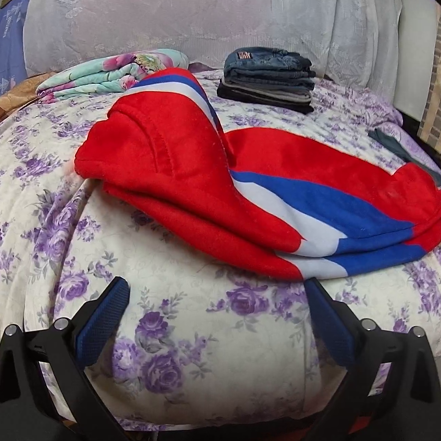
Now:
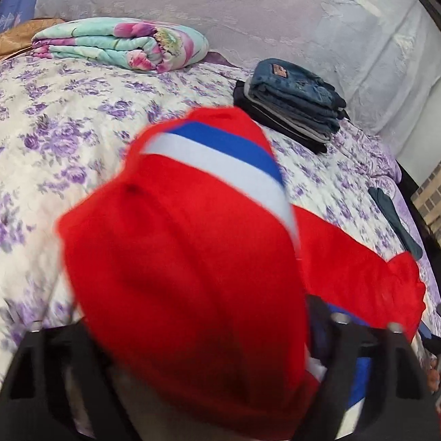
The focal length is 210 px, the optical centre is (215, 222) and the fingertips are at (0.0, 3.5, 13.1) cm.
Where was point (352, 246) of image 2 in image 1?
[336, 154]
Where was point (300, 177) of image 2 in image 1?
[279, 123]
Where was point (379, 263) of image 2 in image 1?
[379, 171]
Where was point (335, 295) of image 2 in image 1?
[318, 181]
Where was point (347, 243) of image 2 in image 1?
[328, 151]
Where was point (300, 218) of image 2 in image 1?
[264, 132]
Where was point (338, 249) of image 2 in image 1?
[314, 152]
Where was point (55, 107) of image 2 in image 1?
[74, 118]
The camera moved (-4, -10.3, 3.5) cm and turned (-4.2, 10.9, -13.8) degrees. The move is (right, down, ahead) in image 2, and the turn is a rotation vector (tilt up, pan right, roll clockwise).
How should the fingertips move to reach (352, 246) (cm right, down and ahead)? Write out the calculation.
Match in image 1: (336, 154)
Lens distortion: too large to triangulate
Estimated depth ≈ 21.8 cm
Right of the camera ≈ 16.9 cm
Down from the camera ≈ 3.1 cm
Offset = (right, down, depth) - fingertips = (16.9, 3.1, 21.8) - (0.0, 3.5, 13.1) = (16.9, -0.4, 8.7) cm
Would the fingertips close on that exact spot? no
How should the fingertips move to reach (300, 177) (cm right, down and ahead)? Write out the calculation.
Match in image 1: (279, 123)
Lens distortion: too large to triangulate
Estimated depth ≈ 29.5 cm
Right of the camera ≈ 13.0 cm
Down from the camera ≈ -6.7 cm
Offset = (right, down, depth) - fingertips = (13.0, -6.7, 29.5) - (0.0, 3.5, 13.1) = (13.0, -10.2, 16.4) cm
Would the fingertips close on that exact spot? no
